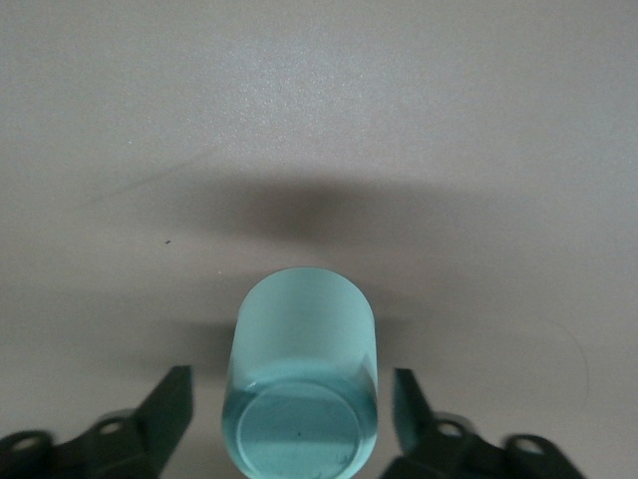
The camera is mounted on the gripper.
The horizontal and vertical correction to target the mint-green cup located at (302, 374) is 0.4 centimetres to the right and 1.9 centimetres up.
